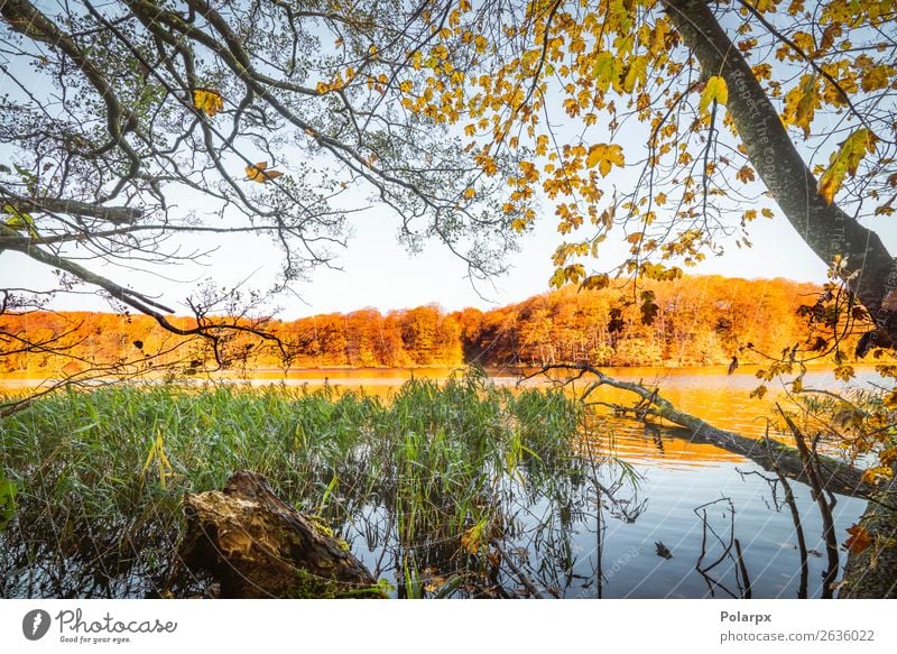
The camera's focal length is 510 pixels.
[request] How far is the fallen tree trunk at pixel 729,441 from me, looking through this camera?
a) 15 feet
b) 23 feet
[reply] a) 15 feet
